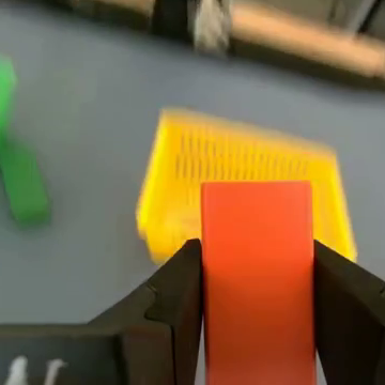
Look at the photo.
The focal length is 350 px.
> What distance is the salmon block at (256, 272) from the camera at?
about 8.8 cm
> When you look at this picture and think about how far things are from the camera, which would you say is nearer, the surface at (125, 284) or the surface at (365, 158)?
the surface at (125, 284)
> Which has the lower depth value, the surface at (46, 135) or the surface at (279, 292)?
the surface at (279, 292)
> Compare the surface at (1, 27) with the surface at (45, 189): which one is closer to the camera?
the surface at (45, 189)
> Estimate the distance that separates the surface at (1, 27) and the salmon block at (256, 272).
about 44.9 cm
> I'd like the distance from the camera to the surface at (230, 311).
about 8.8 cm
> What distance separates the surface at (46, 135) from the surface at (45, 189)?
about 7.4 cm
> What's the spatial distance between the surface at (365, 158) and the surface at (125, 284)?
about 30.6 cm
